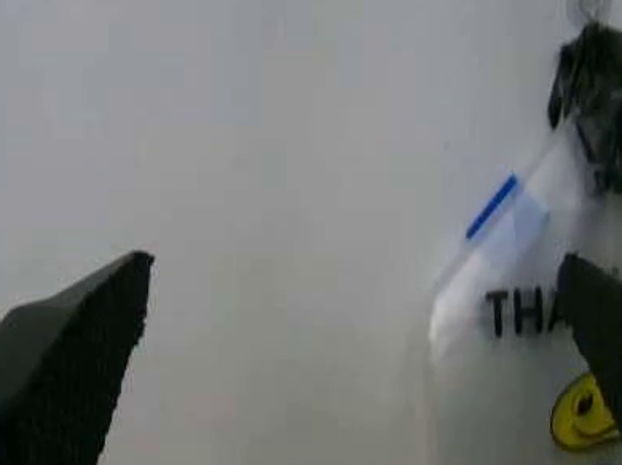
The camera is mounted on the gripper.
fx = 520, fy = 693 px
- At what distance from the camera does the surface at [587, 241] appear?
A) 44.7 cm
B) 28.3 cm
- A
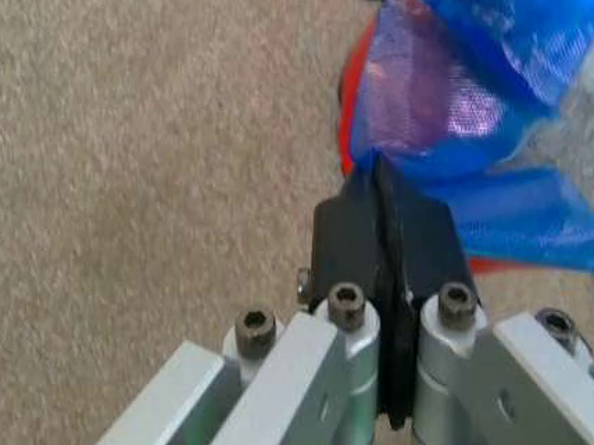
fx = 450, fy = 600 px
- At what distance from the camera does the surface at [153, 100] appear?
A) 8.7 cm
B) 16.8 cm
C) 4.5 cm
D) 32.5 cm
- D
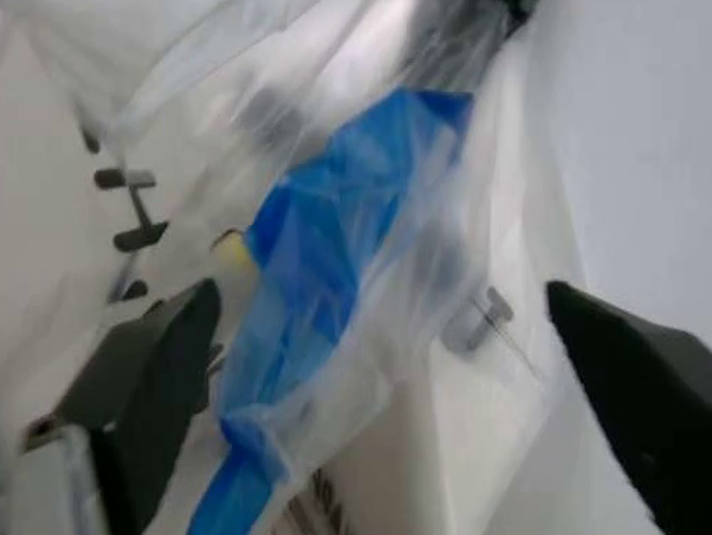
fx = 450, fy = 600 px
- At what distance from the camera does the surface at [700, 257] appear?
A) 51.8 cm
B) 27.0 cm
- B
